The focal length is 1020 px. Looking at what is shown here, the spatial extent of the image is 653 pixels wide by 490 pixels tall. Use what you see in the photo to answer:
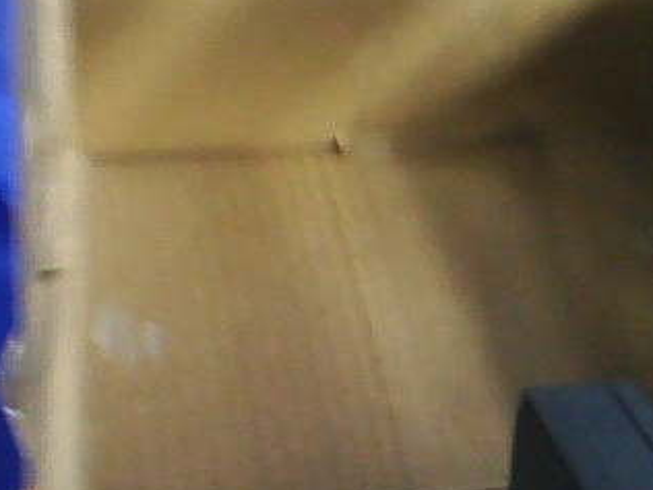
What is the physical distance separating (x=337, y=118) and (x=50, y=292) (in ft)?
0.859

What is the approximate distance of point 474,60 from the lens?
1.299ft

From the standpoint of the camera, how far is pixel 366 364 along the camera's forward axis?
1.286 ft

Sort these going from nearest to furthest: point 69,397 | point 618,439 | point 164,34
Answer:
point 618,439, point 69,397, point 164,34

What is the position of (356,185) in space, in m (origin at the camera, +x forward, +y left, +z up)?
(0.428, -0.013, 0.025)

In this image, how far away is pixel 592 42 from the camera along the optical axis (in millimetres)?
403

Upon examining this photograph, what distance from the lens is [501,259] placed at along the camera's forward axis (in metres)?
0.428

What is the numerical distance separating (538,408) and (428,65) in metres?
0.298

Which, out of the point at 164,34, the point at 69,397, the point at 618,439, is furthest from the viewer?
the point at 164,34

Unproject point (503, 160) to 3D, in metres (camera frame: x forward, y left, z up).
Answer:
(0.447, -0.074, 0.036)

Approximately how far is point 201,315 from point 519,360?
12.0cm

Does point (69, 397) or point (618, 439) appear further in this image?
point (69, 397)

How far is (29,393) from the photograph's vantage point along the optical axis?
15.0 cm

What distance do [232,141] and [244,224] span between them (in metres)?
0.033

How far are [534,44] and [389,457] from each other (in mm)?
162

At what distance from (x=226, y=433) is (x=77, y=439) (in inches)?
8.45

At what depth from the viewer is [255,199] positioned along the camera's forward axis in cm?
41.2

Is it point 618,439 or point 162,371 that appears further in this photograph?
point 162,371

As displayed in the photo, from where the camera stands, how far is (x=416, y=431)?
38.2cm

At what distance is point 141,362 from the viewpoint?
0.371 meters

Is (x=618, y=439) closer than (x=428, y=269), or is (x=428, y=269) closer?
(x=618, y=439)

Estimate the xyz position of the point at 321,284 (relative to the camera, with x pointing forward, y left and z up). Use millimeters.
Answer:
(405, 2, -15)

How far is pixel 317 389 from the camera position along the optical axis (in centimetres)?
38.3
